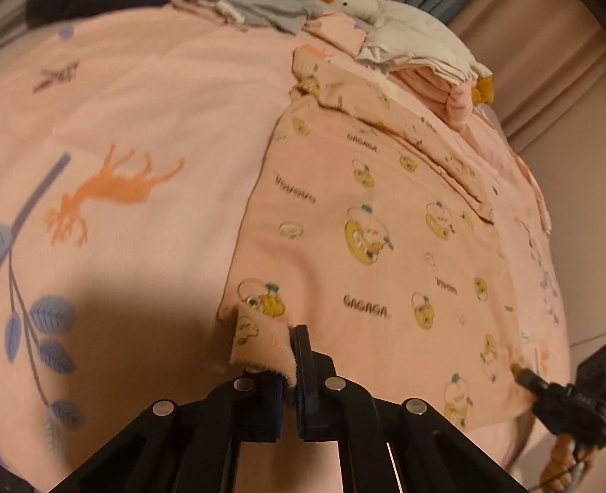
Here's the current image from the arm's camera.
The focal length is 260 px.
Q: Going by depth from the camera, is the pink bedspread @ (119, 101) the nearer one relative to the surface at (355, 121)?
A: Yes
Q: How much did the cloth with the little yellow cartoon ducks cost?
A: I can't tell its price from the photo.
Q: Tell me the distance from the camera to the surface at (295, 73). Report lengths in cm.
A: 29.0
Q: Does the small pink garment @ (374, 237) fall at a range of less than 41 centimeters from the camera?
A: Yes
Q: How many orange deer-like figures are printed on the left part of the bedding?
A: One
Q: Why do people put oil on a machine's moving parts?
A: Oil reduces friction, so the parts move smoothly and wear out more slowly.
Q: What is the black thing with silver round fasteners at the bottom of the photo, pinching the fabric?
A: A robotic gripper
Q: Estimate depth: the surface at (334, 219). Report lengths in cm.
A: 18.0
